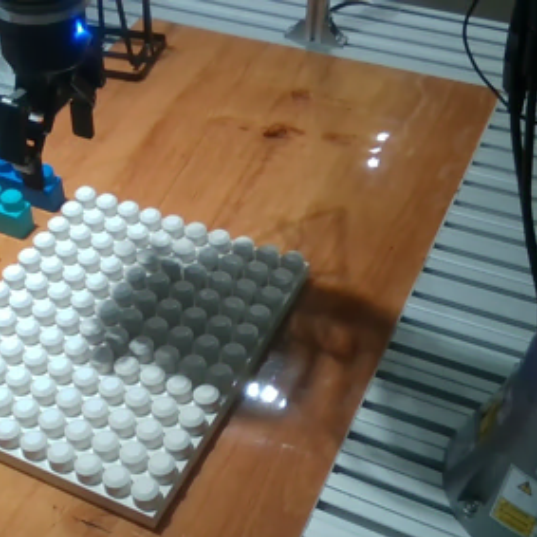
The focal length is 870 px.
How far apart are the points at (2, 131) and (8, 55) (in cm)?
6.2
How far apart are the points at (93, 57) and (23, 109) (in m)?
0.121
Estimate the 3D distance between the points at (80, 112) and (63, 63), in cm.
12.0
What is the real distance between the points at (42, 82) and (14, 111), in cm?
4.1
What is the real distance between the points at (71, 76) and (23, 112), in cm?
7.0
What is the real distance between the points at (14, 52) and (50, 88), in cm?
4.7
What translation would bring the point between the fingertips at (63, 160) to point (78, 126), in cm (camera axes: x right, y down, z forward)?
1.2, -3.8, 2.0
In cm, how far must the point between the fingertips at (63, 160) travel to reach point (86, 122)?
4.6
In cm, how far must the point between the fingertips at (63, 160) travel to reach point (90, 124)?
4.6
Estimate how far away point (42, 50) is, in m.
0.710
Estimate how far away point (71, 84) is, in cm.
78.4
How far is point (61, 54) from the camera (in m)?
0.718
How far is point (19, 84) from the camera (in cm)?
74.0
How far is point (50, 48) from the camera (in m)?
0.711
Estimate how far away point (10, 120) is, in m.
0.729
